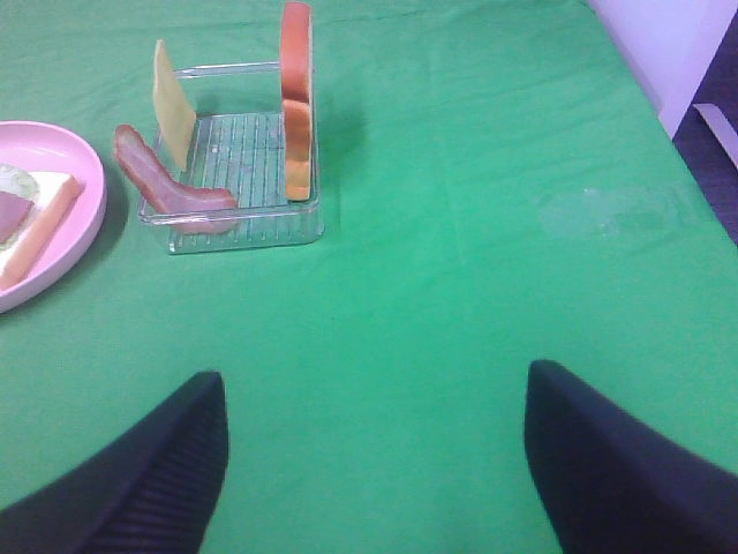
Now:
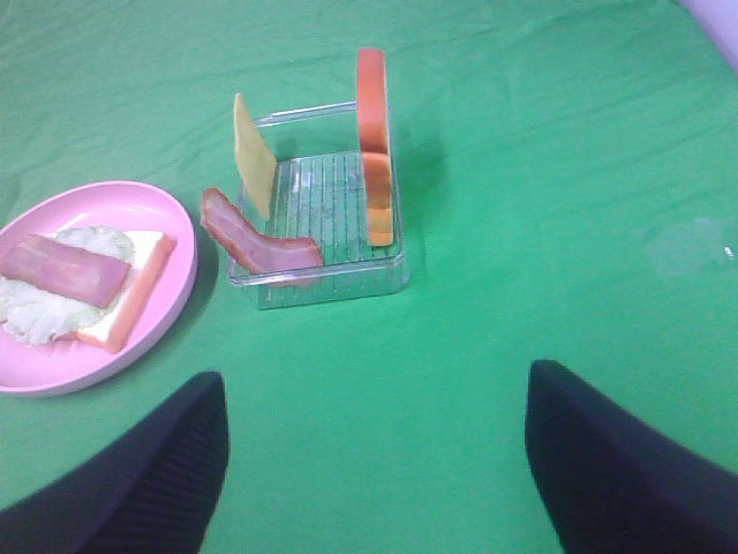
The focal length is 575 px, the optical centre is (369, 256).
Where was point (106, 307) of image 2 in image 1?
[3, 243]
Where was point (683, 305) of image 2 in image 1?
[569, 262]
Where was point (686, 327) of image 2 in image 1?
[571, 281]
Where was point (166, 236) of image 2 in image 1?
[74, 179]
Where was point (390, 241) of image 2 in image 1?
[306, 196]
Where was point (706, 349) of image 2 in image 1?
[586, 299]
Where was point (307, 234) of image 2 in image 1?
[223, 186]
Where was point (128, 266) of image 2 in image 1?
[30, 204]
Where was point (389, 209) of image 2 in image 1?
[307, 163]
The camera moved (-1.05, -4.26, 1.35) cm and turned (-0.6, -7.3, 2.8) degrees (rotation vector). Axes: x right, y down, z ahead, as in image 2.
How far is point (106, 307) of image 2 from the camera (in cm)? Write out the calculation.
Match in image 1: (3, 243)
Lens distortion: small
Corrected for the turn = (3, 243) rotated by (0.6, 7.3, -2.8) degrees = (98, 253)
Shift in y = 253 − 307 = -54 px
Pixels from centre = 253 − 256 = -3 px
Depth = (focal length × move down − pixels from centre × move ahead) ÷ shift = (575 × (-4.26) − (-3) × 1.35) ÷ (-54) = (-2449.5 − (-4.05)) ÷ (-54) = -2445.45 ÷ (-54) = 45.3 cm
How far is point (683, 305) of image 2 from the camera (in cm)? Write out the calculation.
Match in image 1: (569, 262)
Lens distortion: small
Corrected for the turn = (569, 262) rotated by (0.6, 7.3, -2.8) degrees = (655, 244)
Shift in y = 244 − 305 = -61 px
Pixels from centre = 244 − 256 = -12 px
Depth = (focal length × move down − pixels from centre × move ahead) ÷ shift = (575 × (-4.26) − (-12) × 1.35) ÷ (-61) = (-2449.5 − (-16.2)) ÷ (-61) = -2433.3 ÷ (-61) = 39.9 cm
